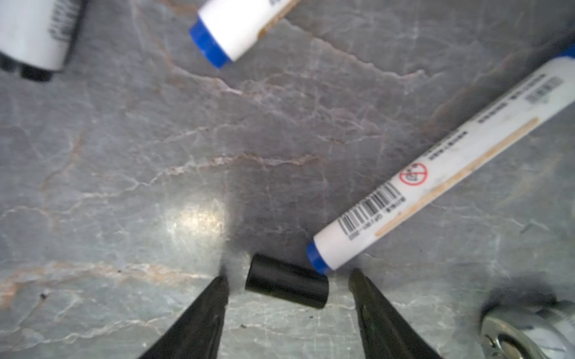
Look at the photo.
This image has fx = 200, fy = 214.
From the viewpoint of this photo, the black pen cap near [286, 284] is 9 centimetres away.
Going straight from the blue end plug near [318, 258] to the black pen cap near [286, 284] covers 2 centimetres.
The distance from the camera to pixel [271, 219] is 9 centimetres.
